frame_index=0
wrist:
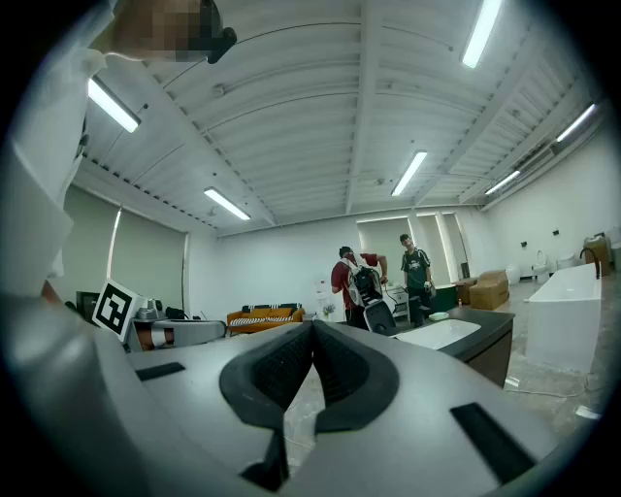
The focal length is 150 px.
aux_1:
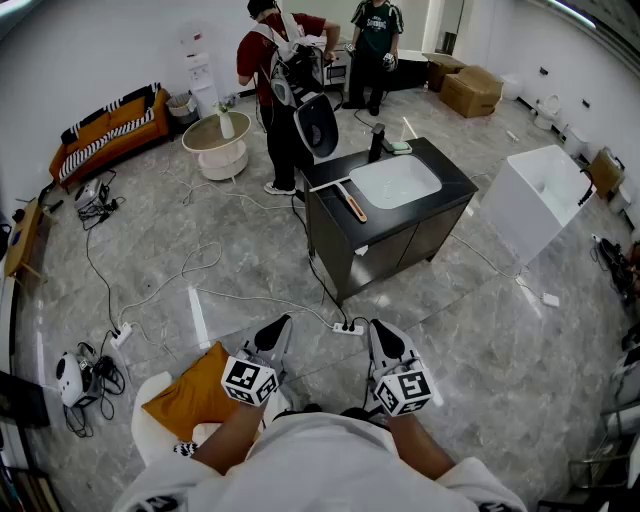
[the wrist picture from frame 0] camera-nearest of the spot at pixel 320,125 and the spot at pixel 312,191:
spot at pixel 320,125
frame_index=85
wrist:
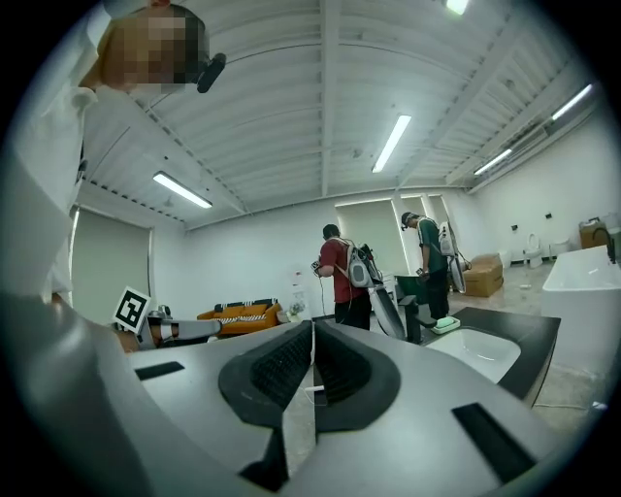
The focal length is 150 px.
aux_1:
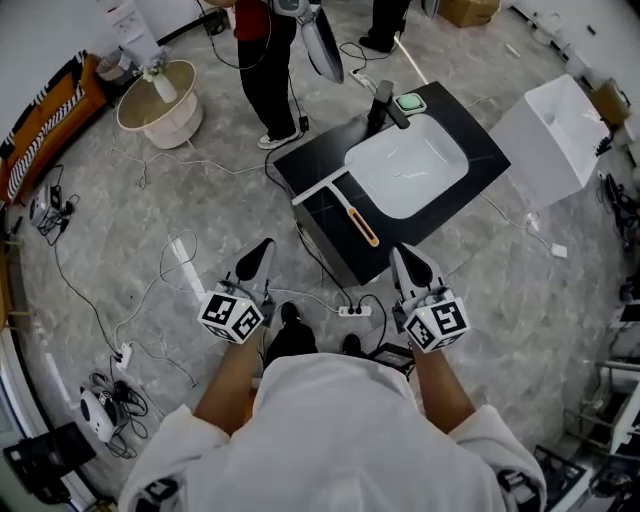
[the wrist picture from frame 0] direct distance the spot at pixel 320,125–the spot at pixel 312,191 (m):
1.48
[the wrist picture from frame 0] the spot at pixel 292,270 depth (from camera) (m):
3.71
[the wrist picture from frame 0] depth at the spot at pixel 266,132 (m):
1.52
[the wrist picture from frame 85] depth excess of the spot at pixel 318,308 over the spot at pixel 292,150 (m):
1.09
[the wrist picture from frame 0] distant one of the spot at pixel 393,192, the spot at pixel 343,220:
spot at pixel 343,220
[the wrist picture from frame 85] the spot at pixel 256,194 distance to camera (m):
3.02
